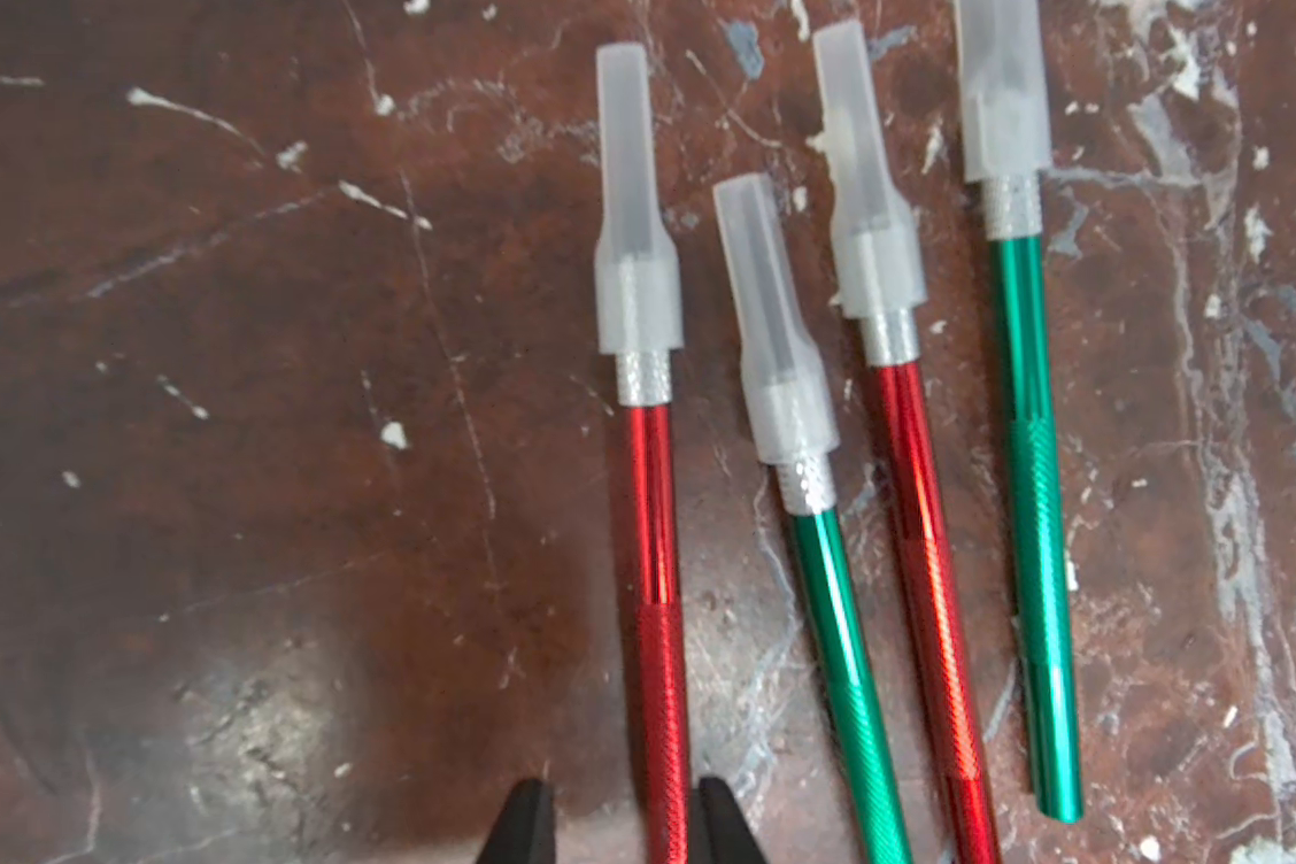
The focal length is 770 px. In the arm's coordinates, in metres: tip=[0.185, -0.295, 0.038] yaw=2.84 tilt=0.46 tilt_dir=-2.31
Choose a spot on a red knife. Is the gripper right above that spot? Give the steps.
Red knife: at (655, 648)
Going straight down, the gripper lands at: (582, 706)
Gap right in the image: about 0.010 m
Gap up in the image: about 0.011 m
Image right, in the arm's axes = (cos(yaw), sin(yaw)) = (cos(2.84), sin(2.84)) = (-0.955, 0.297)
Image up, in the arm's axes = (-sin(yaw), cos(yaw)) = (-0.297, -0.955)
Move = gap right * image right + gap up * image up = 0.010 * (-0.955, 0.297) + 0.011 * (-0.297, -0.955) = (-0.013, -0.008) m
New position = tip + move = (0.185, -0.295) + (-0.013, -0.008) = (0.172, -0.303) m
Length of the move = sqrt((-0.013)^2 + (-0.008)^2) = 0.015 m
Lined up (within 0.02 m)? 0.015 < 0.02, so yes
